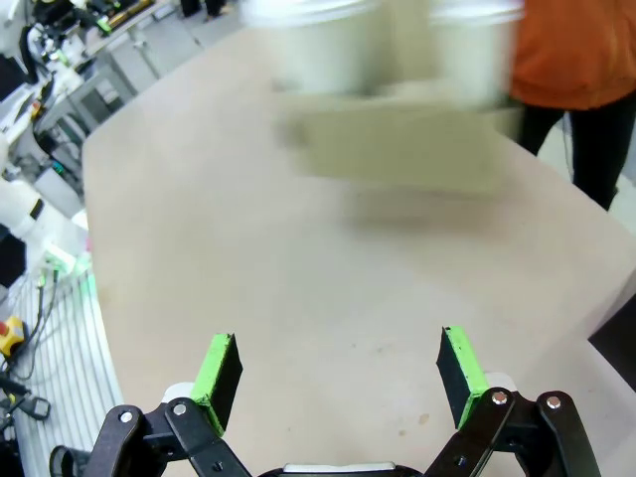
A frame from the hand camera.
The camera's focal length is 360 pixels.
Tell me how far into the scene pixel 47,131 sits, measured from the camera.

166.2 centimetres

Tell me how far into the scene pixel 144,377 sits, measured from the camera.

39.4 centimetres

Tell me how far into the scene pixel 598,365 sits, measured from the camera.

25.6 centimetres

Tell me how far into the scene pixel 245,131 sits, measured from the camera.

58.5 centimetres

